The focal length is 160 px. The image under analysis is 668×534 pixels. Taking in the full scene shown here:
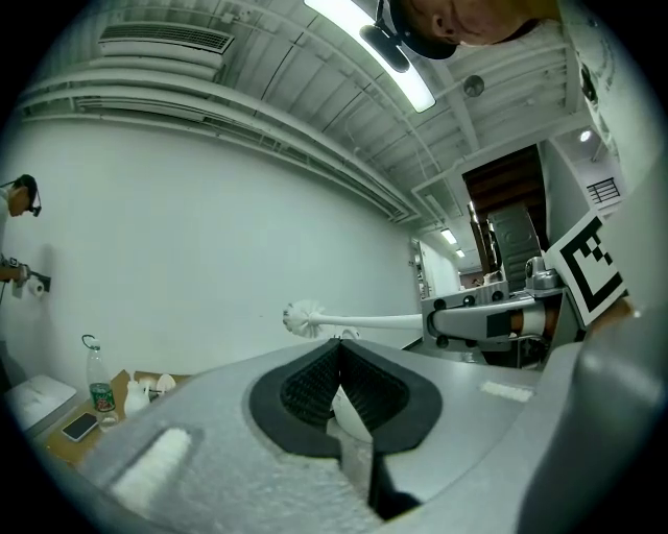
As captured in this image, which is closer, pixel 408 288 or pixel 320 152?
pixel 320 152

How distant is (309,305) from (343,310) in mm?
1293

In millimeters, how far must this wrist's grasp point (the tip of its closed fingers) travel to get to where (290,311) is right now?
239

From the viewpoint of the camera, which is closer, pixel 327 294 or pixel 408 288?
pixel 327 294

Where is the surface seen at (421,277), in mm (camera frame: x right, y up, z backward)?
(1743, -289, -2980)

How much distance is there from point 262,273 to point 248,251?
196 millimetres

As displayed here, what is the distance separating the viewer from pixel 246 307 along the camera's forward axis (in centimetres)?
100.1

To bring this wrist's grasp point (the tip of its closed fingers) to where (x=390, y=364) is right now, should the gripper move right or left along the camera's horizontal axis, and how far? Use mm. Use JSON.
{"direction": "right", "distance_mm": 18}

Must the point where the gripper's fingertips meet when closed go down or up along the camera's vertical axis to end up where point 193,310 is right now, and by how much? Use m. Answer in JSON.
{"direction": "down", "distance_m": 0.241}

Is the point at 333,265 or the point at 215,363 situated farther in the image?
the point at 333,265

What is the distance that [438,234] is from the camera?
3633 mm

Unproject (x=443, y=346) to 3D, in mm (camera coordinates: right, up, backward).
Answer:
(114, -88, -136)

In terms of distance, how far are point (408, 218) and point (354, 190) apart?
4.153 ft

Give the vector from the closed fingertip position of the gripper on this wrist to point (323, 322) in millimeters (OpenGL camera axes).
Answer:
(-32, -58, -176)

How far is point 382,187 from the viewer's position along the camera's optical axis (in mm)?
1955

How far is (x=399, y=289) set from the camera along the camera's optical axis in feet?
7.727

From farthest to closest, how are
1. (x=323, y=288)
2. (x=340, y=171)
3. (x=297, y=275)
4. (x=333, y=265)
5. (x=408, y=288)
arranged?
(x=408, y=288) → (x=340, y=171) → (x=333, y=265) → (x=323, y=288) → (x=297, y=275)

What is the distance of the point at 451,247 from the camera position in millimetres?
4029

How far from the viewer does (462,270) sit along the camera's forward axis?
4030 millimetres

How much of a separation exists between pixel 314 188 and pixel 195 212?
1213mm

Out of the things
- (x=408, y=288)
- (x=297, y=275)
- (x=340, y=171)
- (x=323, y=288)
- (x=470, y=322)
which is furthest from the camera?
(x=408, y=288)

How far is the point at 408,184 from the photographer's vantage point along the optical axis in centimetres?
229.6

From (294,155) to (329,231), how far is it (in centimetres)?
89.2

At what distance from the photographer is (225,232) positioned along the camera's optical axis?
3.320 ft

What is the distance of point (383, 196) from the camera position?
2.053m

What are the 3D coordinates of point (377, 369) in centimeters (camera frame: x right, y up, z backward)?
(2.0, -5.2, -6.7)

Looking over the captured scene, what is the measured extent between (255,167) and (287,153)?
0.368 m
